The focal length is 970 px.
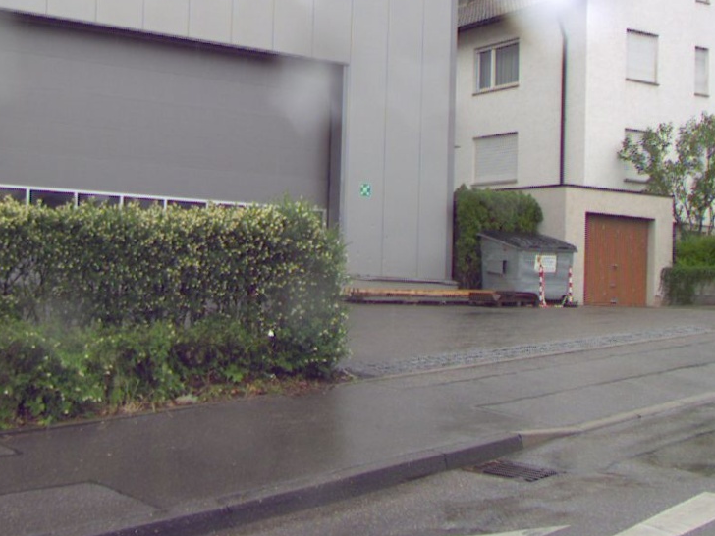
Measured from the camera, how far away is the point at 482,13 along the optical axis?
31317mm

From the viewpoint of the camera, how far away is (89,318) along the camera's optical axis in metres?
8.03

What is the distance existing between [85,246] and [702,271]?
20.6 m

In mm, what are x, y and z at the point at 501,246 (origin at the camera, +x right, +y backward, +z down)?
(3083, -22968, -475)

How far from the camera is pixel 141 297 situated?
26.9 feet

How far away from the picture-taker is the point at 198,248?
8358 millimetres

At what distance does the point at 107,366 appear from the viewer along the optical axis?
7.22 metres

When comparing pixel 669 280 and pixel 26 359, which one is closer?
pixel 26 359

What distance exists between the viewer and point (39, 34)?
17.5 meters

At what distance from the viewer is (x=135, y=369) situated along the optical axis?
7770 millimetres

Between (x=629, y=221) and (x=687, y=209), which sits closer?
(x=629, y=221)

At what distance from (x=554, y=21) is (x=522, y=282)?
1007cm

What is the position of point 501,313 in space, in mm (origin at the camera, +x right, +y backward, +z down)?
(2442, -18308, 754)

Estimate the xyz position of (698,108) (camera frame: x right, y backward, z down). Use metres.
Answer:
(9.61, -30.84, -4.51)

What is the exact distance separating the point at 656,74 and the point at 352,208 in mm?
12674

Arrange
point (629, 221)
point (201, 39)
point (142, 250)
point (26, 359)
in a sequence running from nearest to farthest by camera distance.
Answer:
1. point (26, 359)
2. point (142, 250)
3. point (201, 39)
4. point (629, 221)

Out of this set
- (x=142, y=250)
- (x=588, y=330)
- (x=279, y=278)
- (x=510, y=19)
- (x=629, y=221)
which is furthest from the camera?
(x=510, y=19)

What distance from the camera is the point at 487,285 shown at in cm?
2364

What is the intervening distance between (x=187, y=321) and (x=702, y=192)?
21.3m

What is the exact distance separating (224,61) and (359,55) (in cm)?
319

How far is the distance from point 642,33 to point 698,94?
2.63 m

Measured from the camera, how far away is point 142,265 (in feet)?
26.7

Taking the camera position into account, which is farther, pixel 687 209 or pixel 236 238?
pixel 687 209
